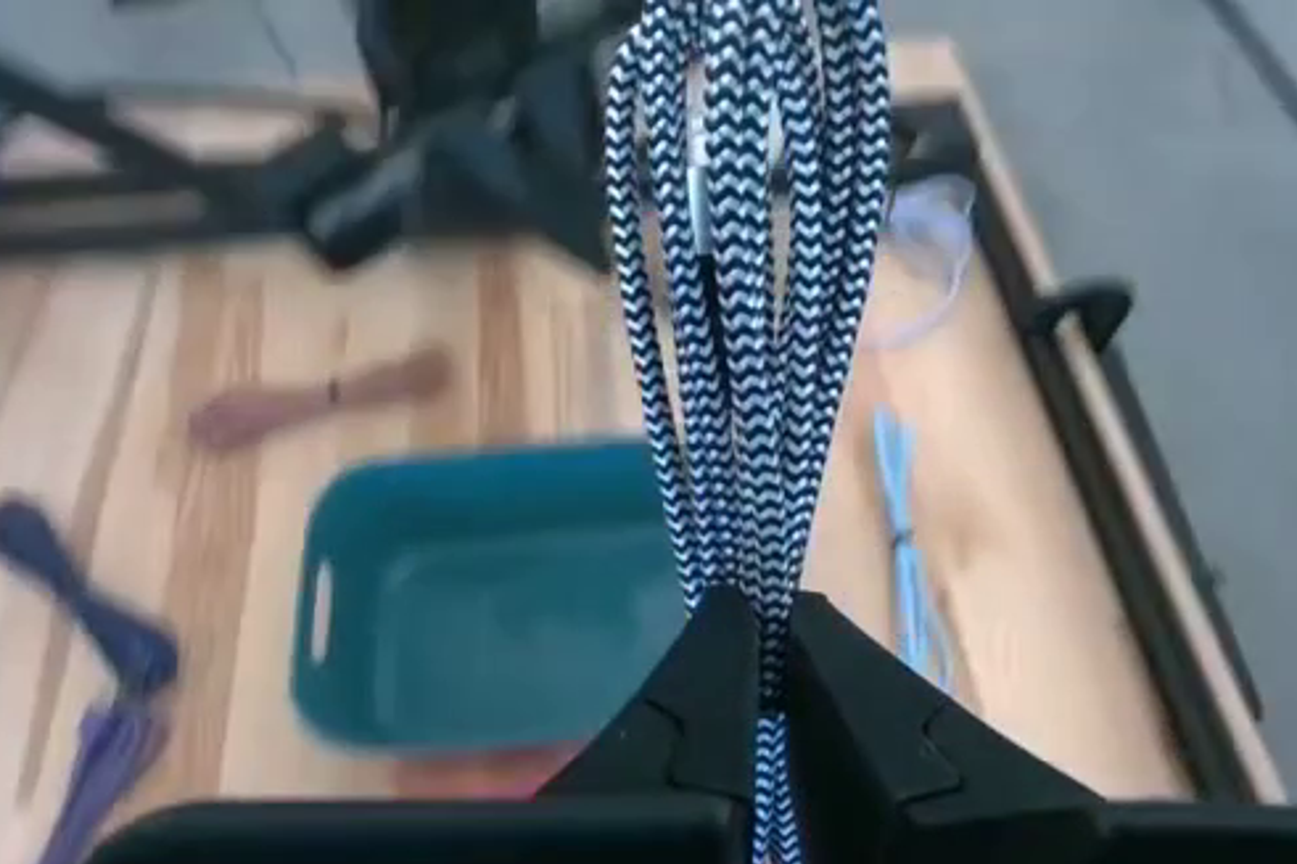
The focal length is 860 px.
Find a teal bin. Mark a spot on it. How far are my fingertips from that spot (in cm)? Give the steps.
Where the fingertips would meet: pixel (769, 623), depth ≈ 10.9 cm
Teal bin: pixel (487, 622), depth ≈ 46.4 cm
Ahead = object depth − fingertip depth = 46.4 − 10.9 = 35.5 cm
Right of the fingertips ≈ -11.7 cm
Down from the fingertips ≈ 6.0 cm
Distance = √(ahead² + right² + down²) = √(35.5² + (-11.7)² + 6.0²) = 37.9 cm
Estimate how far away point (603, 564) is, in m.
0.48
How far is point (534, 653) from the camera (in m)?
0.46
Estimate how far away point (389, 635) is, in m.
0.46
